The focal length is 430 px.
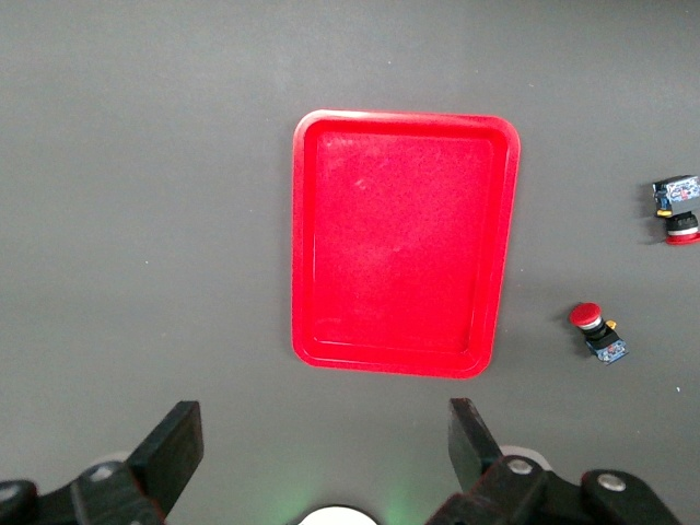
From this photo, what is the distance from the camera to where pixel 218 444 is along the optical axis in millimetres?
667

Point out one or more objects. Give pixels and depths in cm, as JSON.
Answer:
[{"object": "red tray", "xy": [403, 241], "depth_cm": 55.5}]

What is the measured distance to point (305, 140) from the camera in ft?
1.67

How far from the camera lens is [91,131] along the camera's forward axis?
1.816 feet

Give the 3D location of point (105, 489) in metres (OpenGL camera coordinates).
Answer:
(-0.058, -0.052, -0.099)

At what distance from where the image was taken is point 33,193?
58.4 cm

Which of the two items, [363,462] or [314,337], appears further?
[363,462]

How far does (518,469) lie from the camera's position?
0.10 m

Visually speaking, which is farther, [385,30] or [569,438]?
[569,438]

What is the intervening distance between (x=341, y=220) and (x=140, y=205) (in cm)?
27.6

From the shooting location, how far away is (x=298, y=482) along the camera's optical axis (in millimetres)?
673

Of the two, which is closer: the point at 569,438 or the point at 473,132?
the point at 473,132

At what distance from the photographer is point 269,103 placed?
525mm

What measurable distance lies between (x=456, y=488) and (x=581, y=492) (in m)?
0.63

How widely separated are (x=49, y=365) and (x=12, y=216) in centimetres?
23.5

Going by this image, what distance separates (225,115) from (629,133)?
1.611 feet

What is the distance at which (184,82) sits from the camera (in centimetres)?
52.7

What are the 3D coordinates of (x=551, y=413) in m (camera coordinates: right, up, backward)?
(0.284, -0.210, -0.603)
